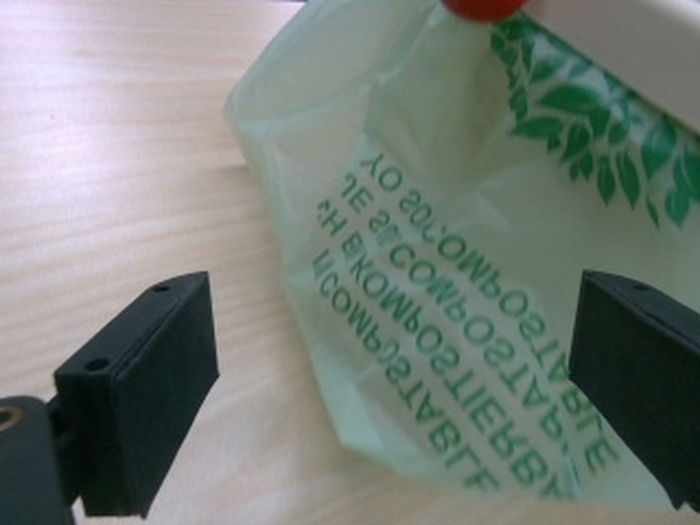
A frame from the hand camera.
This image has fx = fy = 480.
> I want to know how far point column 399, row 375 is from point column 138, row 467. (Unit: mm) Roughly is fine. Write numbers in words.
Eighty-five millimetres
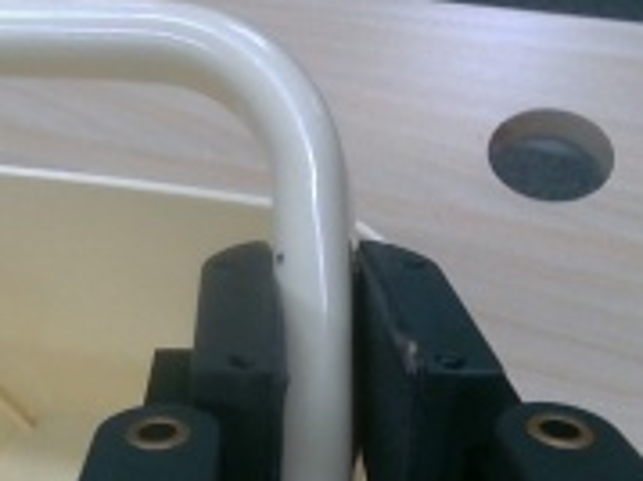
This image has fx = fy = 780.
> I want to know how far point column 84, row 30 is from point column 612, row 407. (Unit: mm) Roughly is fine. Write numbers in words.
Two hundred thirty-six millimetres
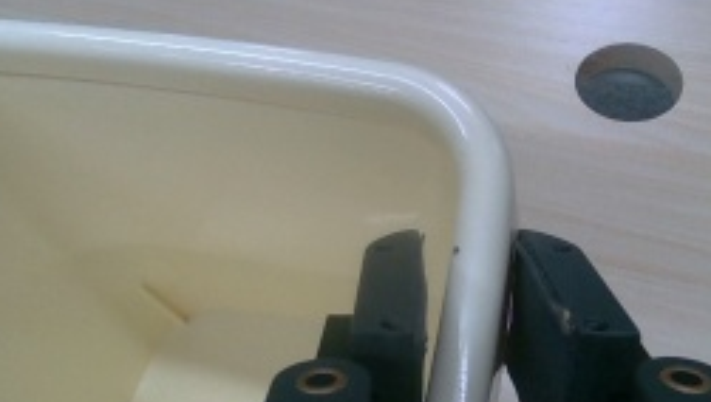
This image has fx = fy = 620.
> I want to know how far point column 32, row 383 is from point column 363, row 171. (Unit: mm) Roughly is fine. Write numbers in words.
One hundred thirty-eight millimetres
